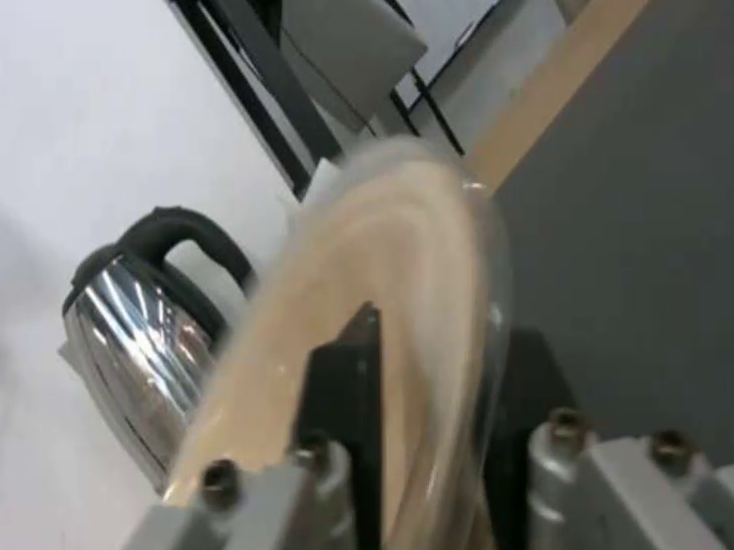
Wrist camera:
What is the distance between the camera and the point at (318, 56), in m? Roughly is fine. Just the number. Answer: 1.88
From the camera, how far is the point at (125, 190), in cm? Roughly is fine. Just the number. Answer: 66
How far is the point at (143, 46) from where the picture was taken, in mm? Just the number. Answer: 639
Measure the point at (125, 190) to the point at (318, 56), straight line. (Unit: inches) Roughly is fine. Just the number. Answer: 53
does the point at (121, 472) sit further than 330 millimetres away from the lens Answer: Yes
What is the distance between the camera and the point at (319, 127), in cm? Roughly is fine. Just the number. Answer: 82
